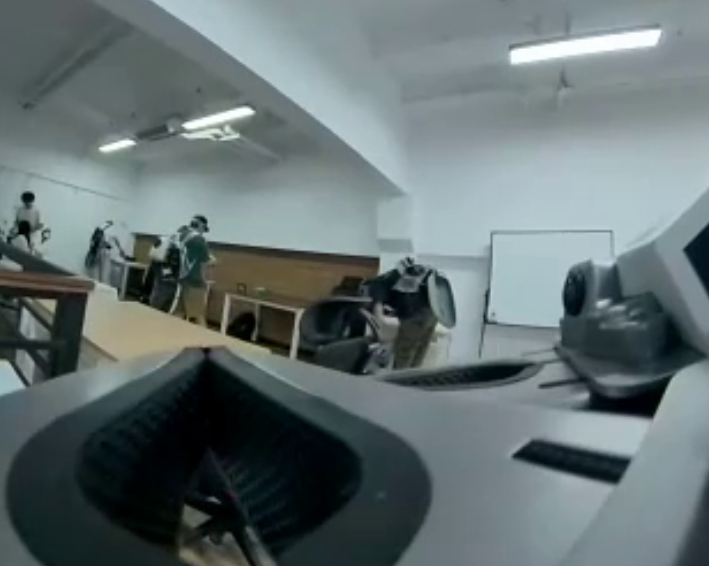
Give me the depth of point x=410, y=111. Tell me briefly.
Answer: About 13.4ft.
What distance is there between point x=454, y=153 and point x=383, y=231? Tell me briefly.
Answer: 3.9ft
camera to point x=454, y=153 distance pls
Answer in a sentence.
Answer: It's roughly 13.0ft from the lens.
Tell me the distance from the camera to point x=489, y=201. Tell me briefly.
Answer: Maybe 12.7ft.
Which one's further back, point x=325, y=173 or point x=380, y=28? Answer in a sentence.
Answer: The more distant is point x=325, y=173.
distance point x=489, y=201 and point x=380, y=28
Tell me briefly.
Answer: Looks like 6.8ft.
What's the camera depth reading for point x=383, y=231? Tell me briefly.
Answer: Close to 13.4ft.
